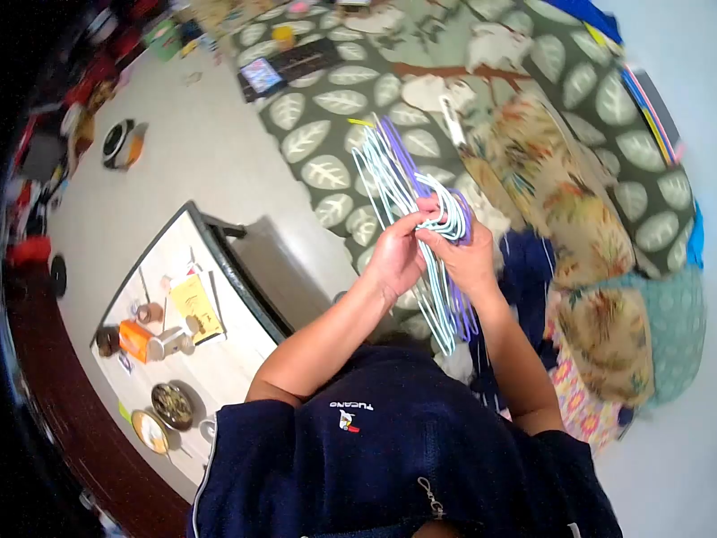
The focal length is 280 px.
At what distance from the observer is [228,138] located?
132.5cm

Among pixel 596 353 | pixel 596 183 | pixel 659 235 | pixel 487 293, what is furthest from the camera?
pixel 596 353

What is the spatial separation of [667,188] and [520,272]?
624 mm

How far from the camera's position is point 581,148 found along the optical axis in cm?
64.3

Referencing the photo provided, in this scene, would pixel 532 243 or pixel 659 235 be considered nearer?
pixel 659 235

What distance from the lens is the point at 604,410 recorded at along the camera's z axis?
89.5 cm

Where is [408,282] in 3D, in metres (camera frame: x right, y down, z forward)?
(0.061, 0.016, 0.332)

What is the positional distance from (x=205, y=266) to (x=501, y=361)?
0.783 meters

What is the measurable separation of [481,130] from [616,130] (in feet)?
1.703

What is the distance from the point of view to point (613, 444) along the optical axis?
821 millimetres

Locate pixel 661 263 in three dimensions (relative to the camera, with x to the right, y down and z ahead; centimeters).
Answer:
(96.8, -2.6, 47.7)

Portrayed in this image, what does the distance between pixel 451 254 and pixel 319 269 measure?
1.172m

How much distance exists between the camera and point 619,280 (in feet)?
2.479

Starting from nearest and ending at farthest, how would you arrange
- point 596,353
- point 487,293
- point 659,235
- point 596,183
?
point 487,293 → point 659,235 → point 596,183 → point 596,353

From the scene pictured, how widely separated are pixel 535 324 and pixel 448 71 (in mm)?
1072

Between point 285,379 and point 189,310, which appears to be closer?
point 285,379

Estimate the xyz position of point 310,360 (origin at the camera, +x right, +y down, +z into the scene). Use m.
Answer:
(-0.058, 0.102, 0.300)

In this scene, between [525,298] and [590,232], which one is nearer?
[590,232]

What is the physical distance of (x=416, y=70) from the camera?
883 mm

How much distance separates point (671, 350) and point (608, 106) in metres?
1.035

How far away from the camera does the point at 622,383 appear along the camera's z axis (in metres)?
0.736

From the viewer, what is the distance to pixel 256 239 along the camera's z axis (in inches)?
50.99

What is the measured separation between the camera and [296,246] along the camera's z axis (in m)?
1.384
